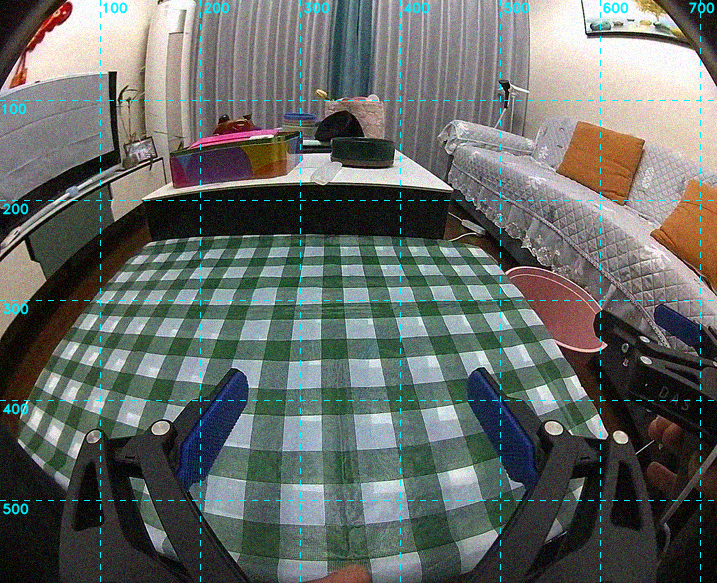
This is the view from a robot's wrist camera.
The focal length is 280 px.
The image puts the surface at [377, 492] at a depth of 0.16 metres.
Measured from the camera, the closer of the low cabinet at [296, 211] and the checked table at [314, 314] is the checked table.
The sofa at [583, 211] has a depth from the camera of 0.60 metres.
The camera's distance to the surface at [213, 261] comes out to 0.40 metres.
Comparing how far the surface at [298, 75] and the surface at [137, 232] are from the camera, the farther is the surface at [298, 75].
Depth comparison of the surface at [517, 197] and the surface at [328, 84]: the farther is the surface at [328, 84].
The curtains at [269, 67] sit 1.56 metres from the camera.
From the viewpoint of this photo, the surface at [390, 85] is 1.74 metres away.
